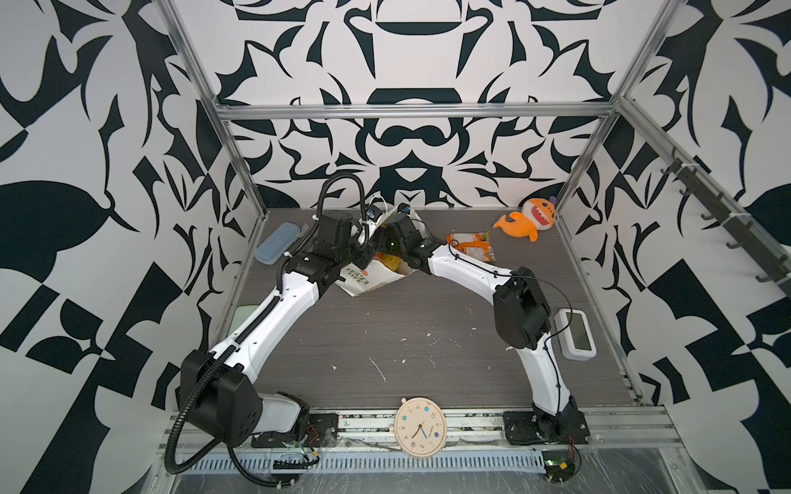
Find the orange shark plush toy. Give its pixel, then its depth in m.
(539, 213), 1.112 m
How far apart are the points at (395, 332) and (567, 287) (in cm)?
51.3
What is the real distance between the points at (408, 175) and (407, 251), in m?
0.505
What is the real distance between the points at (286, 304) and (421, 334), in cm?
51.1
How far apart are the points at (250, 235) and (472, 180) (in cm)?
88.6
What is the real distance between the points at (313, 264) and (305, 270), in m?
0.021
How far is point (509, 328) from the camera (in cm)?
56.5
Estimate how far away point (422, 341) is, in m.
0.900
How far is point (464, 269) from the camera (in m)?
0.626
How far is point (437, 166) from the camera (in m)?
1.140
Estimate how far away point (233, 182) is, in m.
1.093
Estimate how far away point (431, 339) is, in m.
0.907
